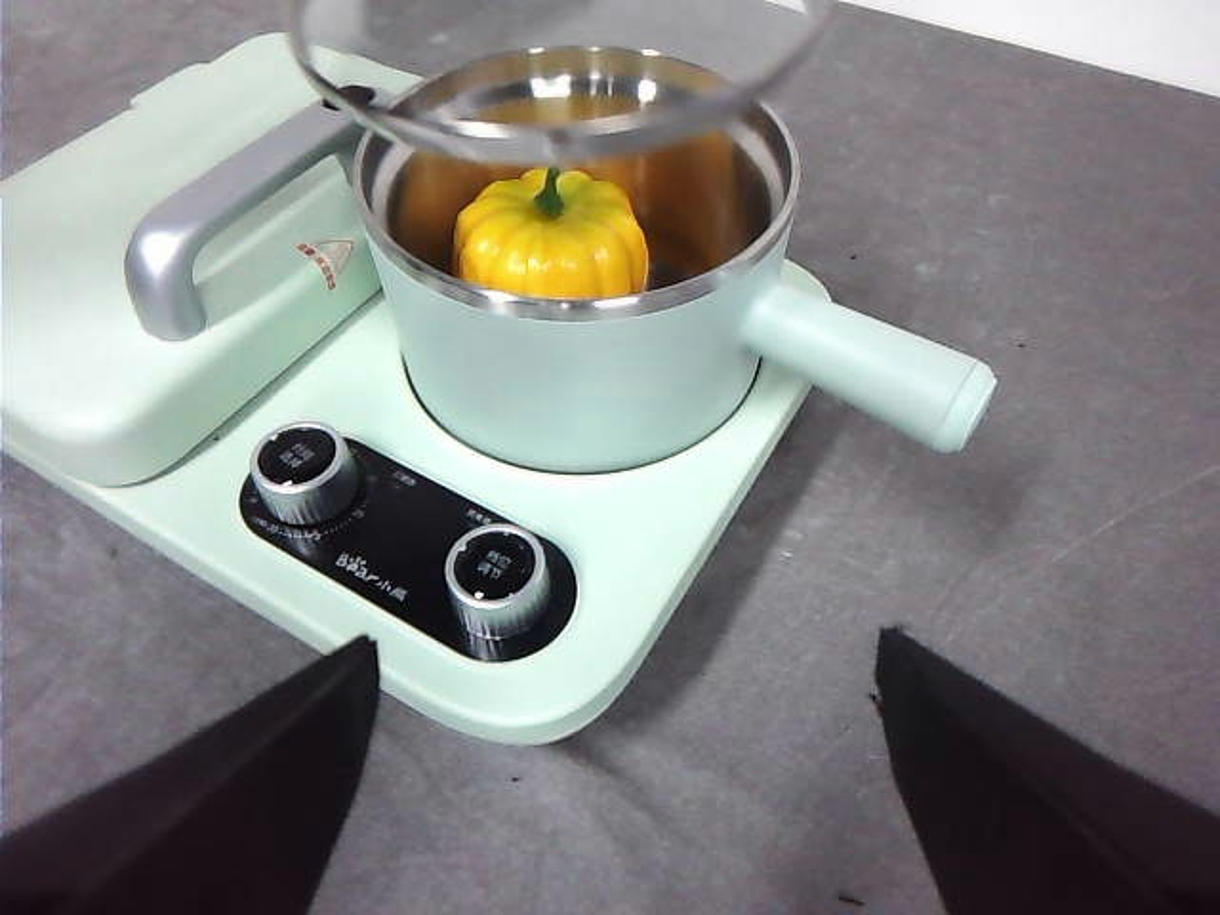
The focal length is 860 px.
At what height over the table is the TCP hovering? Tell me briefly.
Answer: I'd estimate 8.0 inches.
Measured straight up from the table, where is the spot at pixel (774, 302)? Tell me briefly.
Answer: It's 4.7 inches up.
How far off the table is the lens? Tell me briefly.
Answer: It's 12.5 inches up.
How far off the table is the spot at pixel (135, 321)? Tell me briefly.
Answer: Its height is 3.5 inches.
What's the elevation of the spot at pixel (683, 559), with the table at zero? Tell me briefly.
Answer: It's 2.2 inches up.
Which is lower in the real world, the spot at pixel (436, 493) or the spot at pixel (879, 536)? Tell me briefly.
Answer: The spot at pixel (879, 536) is lower.
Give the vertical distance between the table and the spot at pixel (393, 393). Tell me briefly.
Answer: Its height is 2.2 inches.
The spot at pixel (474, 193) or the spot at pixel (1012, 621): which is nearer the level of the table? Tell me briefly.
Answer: It's the spot at pixel (1012, 621).
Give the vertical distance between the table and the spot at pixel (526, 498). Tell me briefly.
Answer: Its height is 2.2 inches.
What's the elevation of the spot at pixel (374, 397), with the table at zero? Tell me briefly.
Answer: Its height is 2.2 inches.
